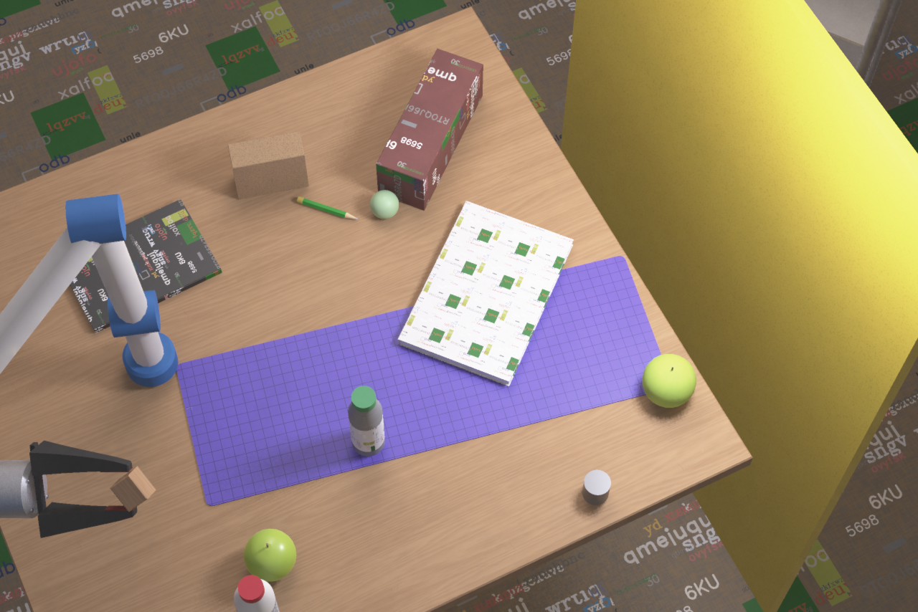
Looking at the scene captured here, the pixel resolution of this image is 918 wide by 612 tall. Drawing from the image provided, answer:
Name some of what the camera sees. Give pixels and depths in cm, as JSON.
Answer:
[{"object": "cylinder", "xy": [596, 487], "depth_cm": 210.5}, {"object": "pencil", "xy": [324, 208], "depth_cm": 232.5}]

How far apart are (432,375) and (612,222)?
0.792 meters

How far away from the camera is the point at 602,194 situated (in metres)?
2.901

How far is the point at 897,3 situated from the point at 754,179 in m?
1.023

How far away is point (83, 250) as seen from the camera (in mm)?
1840

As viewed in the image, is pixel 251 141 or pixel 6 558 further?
pixel 6 558

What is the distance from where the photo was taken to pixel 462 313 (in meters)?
2.240

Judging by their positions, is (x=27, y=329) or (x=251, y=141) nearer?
(x=27, y=329)

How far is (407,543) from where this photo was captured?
2.106 m

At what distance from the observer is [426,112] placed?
7.602 feet

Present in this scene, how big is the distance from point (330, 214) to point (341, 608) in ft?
1.851

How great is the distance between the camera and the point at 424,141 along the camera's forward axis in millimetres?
2294

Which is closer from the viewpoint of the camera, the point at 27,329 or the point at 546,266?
the point at 27,329

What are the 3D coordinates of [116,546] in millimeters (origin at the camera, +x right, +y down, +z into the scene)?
(-427, 300, 2103)

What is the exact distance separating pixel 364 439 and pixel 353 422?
0.043 metres

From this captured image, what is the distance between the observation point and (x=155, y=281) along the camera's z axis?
226.8cm

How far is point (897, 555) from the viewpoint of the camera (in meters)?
3.054

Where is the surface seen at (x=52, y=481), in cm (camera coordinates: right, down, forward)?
(-51.7, 22.3, 214.3)
